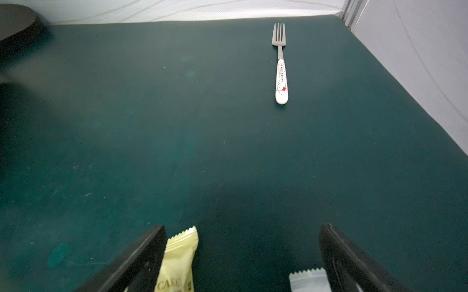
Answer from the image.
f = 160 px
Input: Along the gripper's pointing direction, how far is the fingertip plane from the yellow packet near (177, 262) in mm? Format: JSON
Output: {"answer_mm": 7}
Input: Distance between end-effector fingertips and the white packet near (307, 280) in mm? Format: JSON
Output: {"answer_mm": 66}
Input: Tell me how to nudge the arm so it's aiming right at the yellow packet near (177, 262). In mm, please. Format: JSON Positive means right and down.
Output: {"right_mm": -46, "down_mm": 35}
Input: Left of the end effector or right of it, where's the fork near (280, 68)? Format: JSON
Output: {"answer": "right"}
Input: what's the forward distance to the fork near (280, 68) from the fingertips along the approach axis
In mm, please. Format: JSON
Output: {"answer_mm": 222}
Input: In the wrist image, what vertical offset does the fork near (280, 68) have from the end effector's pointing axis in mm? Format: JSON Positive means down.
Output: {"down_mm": -73}
